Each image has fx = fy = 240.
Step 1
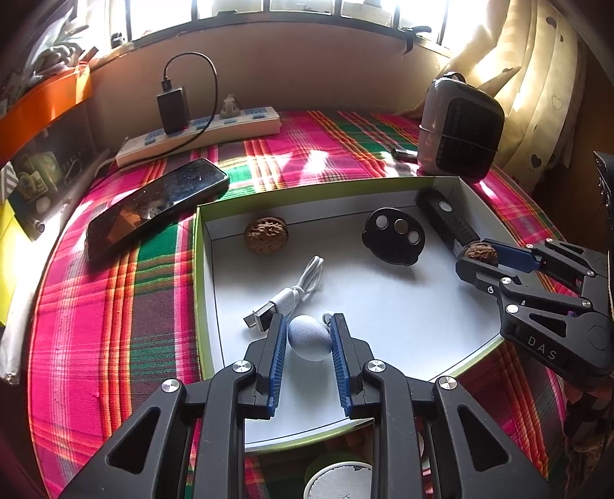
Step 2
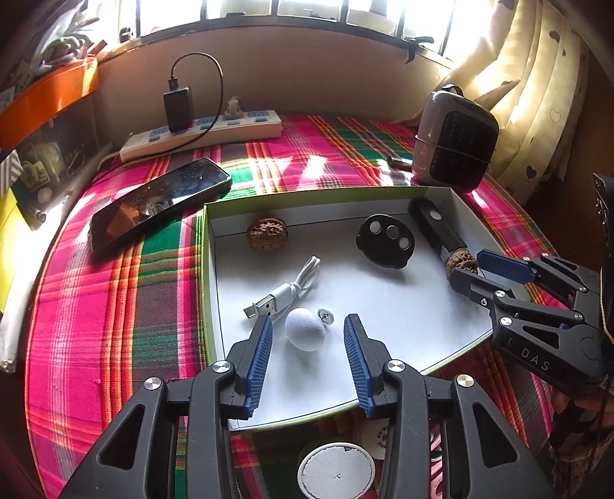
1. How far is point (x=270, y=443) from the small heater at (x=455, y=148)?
About 33.6 cm.
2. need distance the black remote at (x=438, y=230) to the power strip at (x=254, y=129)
About 27.7 cm.
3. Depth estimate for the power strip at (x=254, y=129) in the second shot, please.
About 30.0 cm.
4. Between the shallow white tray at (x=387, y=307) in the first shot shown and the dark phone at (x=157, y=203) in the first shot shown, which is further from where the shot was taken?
The dark phone.
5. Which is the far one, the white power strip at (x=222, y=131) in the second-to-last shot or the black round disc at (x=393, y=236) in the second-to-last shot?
The white power strip.
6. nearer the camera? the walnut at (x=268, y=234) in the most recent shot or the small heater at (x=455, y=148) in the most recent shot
The walnut.
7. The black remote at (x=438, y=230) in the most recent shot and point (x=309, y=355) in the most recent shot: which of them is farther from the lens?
The black remote at (x=438, y=230) in the most recent shot.
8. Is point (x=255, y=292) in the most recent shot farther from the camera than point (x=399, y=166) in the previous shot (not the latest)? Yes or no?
No.
